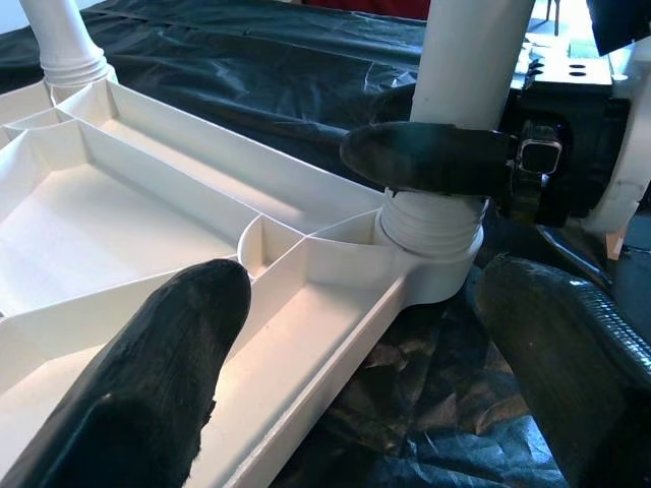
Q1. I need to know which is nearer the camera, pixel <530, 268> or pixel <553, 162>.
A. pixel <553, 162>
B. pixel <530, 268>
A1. B. pixel <530, 268>

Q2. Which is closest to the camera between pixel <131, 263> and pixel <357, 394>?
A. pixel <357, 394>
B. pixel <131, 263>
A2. A. pixel <357, 394>

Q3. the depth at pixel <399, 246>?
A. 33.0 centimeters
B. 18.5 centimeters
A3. B. 18.5 centimeters

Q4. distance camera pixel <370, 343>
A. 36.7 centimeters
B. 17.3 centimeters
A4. B. 17.3 centimeters

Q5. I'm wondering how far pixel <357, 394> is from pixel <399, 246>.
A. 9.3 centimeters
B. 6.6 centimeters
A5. B. 6.6 centimeters

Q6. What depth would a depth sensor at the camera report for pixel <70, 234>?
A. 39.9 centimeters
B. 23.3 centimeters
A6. B. 23.3 centimeters

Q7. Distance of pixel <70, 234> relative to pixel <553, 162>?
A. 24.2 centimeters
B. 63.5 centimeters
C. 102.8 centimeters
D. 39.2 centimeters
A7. A. 24.2 centimeters

